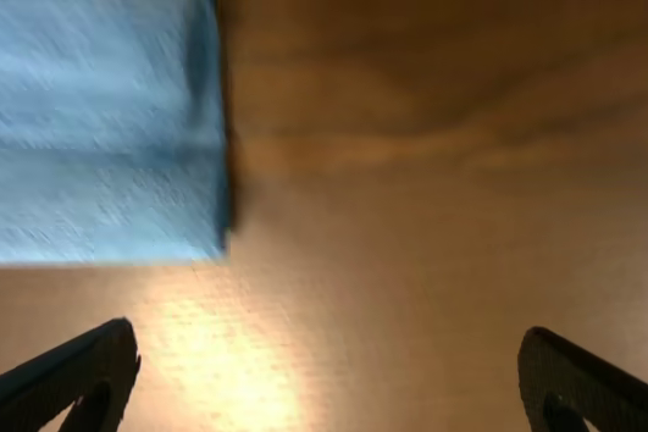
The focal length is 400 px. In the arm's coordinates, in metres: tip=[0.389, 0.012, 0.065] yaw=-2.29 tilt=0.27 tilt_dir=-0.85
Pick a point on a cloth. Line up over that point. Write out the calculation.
Cloth: at (72, 127)
Spot straight below the gripper: (319, 262)
Offset right in the image ≈ -0.095 m
Offset up in the image ≈ 0.057 m
Image right, in the arm's axes = (cos(yaw), sin(yaw)) = (cos(-2.29), sin(-2.29)) = (-0.659, -0.752)
Image up, in the arm's axes = (-sin(yaw), cos(yaw)) = (0.752, -0.659)
Move = offset right × image right + offset up × image up = -0.095 × (-0.659, -0.752) + 0.057 × (0.752, -0.659) = (0.105, 0.034) m
Target = tip + move = (0.389, 0.012) + (0.105, 0.034) = (0.494, 0.046) m
Distance to move = √(0.105² + 0.034²) = 0.110 m
Lined up to begin with (within 0.02 m)? 0.110 ≥ 0.02, so no
